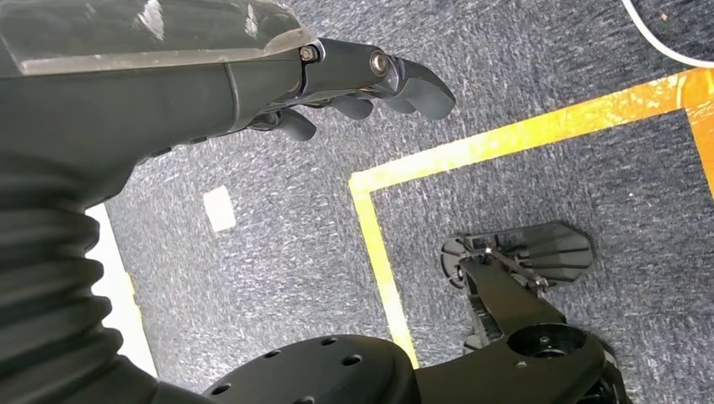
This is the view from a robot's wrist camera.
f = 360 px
Prompt: Could you estimate how far the spot at [187, 307] is from the camera?
1. 2510 millimetres
2. 1257 millimetres
3. 5012 millimetres
Response: 2

Prompt: Checking: how far is the spot at [641, 188] from my camera right now?
1. 278 millimetres
2. 157 millimetres
3. 494 millimetres
Response: 3

Prompt: Give me the range from the camera to the spot at [343, 278].
1. 829 millimetres
2. 1578 millimetres
Response: 1

Prompt: How far is the spot at [396, 176] located from the spot at [343, 278]?
1. 129 millimetres
2. 278 millimetres
3. 599 millimetres
4. 60 millimetres
Response: 2

Prompt: From the camera, how far is the spot at [156, 170]?
1. 739 millimetres
2. 1176 millimetres
Response: 2

Prompt: Given 1000 millimetres, is the spot at [567, 292] nearer the camera than that?
1. No
2. Yes
Response: 2

